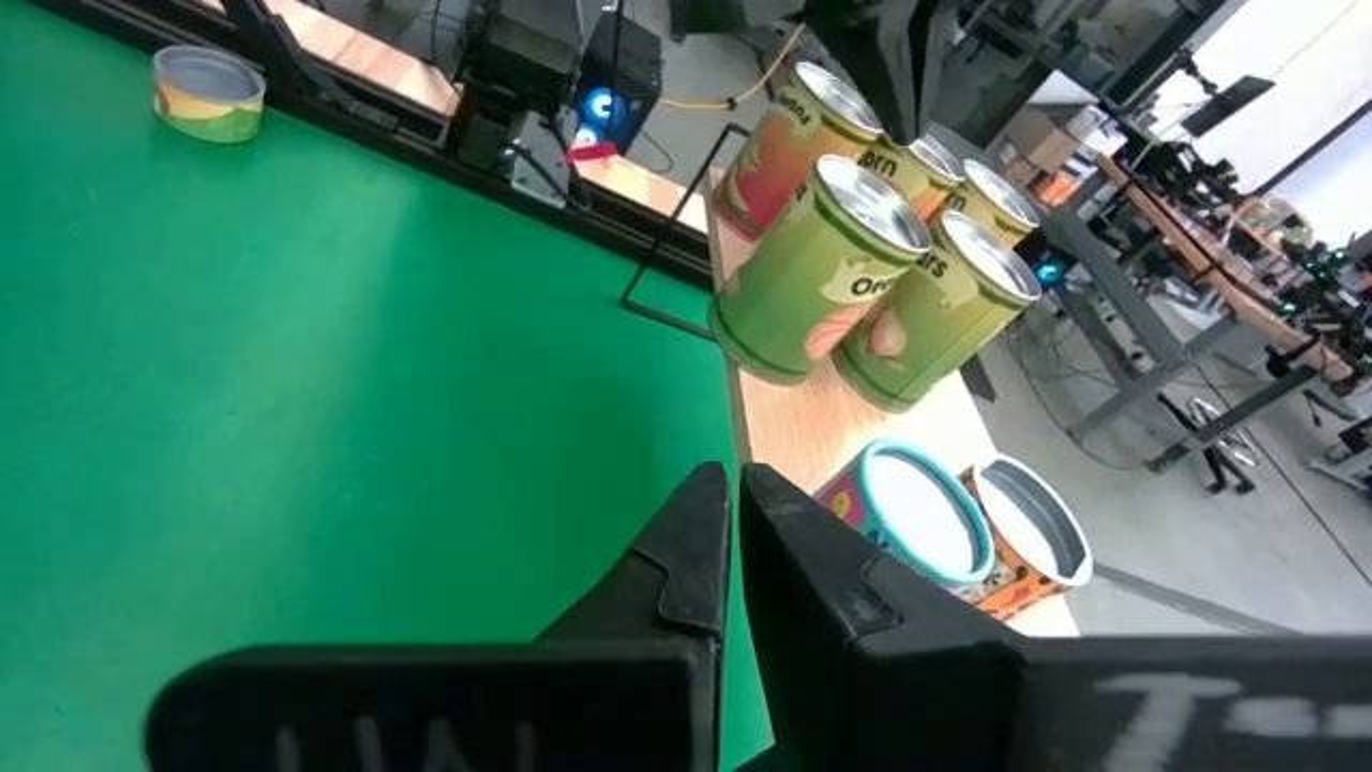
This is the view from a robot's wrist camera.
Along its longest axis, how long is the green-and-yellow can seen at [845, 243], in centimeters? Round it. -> Approximately 12 cm.
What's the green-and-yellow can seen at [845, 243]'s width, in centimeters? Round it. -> I'd say 6 cm.
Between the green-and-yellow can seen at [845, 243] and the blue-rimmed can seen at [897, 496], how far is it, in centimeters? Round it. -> ~12 cm
